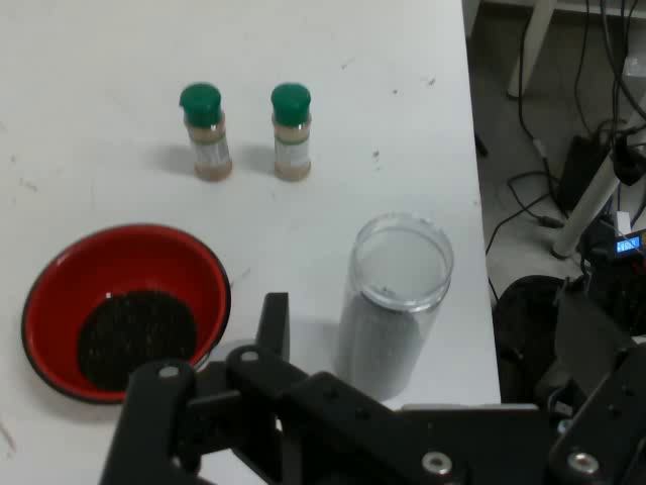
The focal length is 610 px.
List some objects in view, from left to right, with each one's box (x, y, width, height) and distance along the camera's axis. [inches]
1. red bowl: [22, 224, 209, 179], 20.6 in
2. spice bottle: [180, 83, 52, 98], 21.3 in
3. spice bottle: [271, 83, 40, 98], 21.2 in
4. clear plastic jar: [335, 213, 118, 187], 14.6 in
5. black power adapter: [556, 136, 54, 74], 52.3 in

